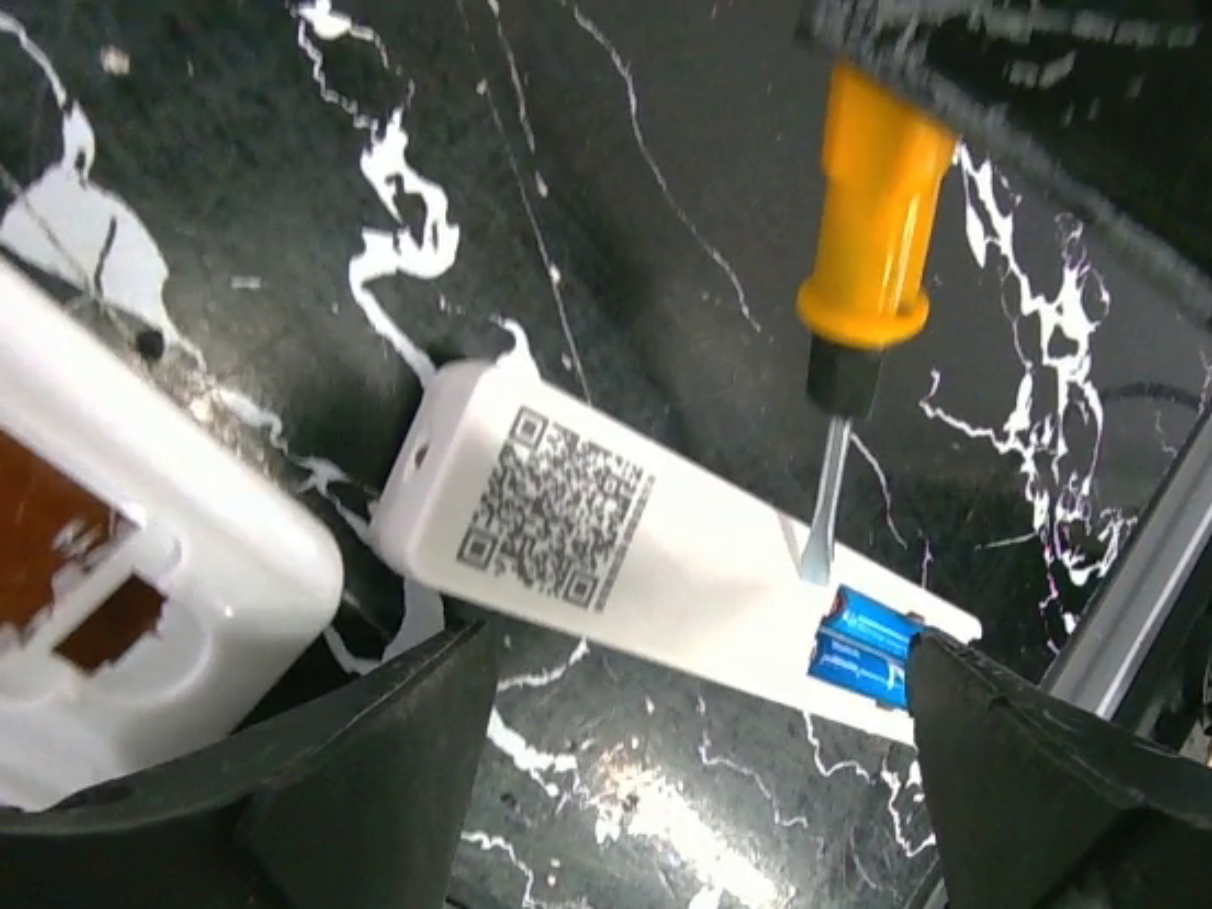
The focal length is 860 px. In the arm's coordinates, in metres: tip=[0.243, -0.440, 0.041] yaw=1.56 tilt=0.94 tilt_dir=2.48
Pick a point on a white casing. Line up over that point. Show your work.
White casing: pixel (710, 602)
Going straight down, the gripper lands at: (669, 636)
Offset right in the image ≈ 0.009 m
Offset up in the image ≈ 0.005 m
Image right, in the arm's axes = (cos(yaw), sin(yaw)) = (cos(1.56), sin(1.56)) = (0.011, 1.000)
Image up, in the arm's axes = (-sin(yaw), cos(yaw)) = (-1.000, 0.011)
Move = offset right * image right + offset up * image up = 0.009 * (0.011, 1.000) + 0.005 * (-1.000, 0.011) = (-0.005, 0.009) m
New position = tip + move = (0.243, -0.440) + (-0.005, 0.009) = (0.238, -0.431) m
Distance to move = sqrt((-0.005)^2 + 0.009^2) = 0.010 m
Lined up already (within 0.02 m)? 0.010 < 0.02, so yes
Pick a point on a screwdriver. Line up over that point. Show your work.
Screwdriver: pixel (885, 159)
Going straight down, the gripper lands at: (669, 636)
Offset right in the image ≈ -0.002 m
Offset up in the image ≈ 0.073 m
Image right, in the arm's axes = (cos(yaw), sin(yaw)) = (cos(1.56), sin(1.56)) = (0.011, 1.000)
Image up, in the arm's axes = (-sin(yaw), cos(yaw)) = (-1.000, 0.011)
Move = offset right * image right + offset up * image up = -0.002 * (0.011, 1.000) + 0.073 * (-1.000, 0.011) = (-0.073, -0.001) m
New position = tip + move = (0.243, -0.440) + (-0.073, -0.001) = (0.170, -0.441) m
Distance to move = sqrt((-0.073)^2 + (-0.001)^2) = 0.073 m
Lined up already (within 0.02 m)? 0.073 >= 0.02, so no
